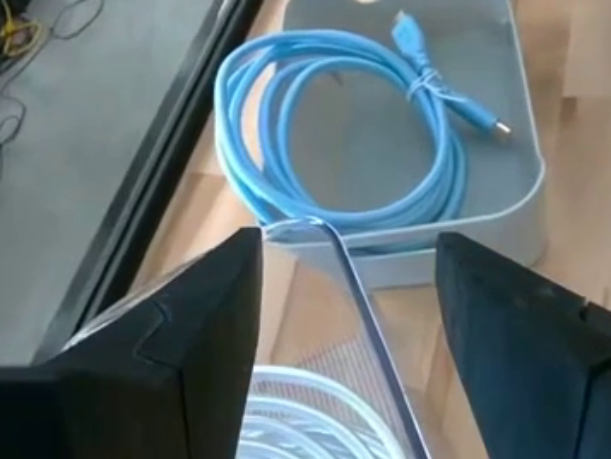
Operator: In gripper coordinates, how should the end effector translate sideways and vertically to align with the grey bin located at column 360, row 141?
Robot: right 1.2 inches and down 2.4 inches
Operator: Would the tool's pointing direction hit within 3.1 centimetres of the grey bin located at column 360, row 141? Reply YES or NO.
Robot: NO
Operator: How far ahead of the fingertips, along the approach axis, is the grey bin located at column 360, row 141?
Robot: roughly 10.2 inches
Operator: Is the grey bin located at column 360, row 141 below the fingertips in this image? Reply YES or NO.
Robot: NO
